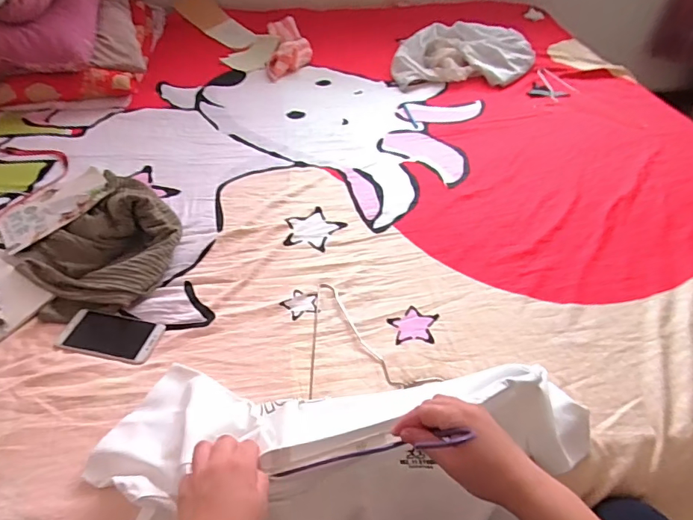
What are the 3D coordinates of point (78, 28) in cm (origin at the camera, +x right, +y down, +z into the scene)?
(-68.6, -59.4, 114.0)

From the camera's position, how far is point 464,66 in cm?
134.3

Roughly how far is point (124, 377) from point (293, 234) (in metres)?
0.375

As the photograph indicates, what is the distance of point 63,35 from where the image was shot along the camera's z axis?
111.3 cm

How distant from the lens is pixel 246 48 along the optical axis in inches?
57.60

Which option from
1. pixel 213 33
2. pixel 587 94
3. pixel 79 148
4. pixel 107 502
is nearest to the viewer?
pixel 107 502

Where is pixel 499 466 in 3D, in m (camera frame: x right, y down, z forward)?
(0.128, 0.174, 0.374)

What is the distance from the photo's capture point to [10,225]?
2.730ft

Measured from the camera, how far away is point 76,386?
616 mm

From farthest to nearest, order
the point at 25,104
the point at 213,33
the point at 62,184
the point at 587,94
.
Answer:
1. the point at 213,33
2. the point at 587,94
3. the point at 25,104
4. the point at 62,184

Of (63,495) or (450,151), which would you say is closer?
(63,495)

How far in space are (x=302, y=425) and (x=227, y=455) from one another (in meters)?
0.138

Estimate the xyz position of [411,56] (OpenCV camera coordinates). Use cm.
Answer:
(20.5, -64.0, 139.9)

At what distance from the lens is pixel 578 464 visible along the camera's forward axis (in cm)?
54.8

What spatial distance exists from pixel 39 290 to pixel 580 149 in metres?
1.144

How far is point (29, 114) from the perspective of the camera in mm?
1122

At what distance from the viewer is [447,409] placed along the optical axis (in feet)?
1.356

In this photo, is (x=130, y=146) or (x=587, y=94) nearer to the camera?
(x=130, y=146)

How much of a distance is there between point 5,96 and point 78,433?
990 mm

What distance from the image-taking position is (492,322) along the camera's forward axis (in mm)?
708

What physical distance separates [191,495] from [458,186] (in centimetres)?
78.7

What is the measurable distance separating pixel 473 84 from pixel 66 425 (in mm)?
1285

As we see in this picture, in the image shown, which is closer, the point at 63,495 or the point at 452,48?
the point at 63,495
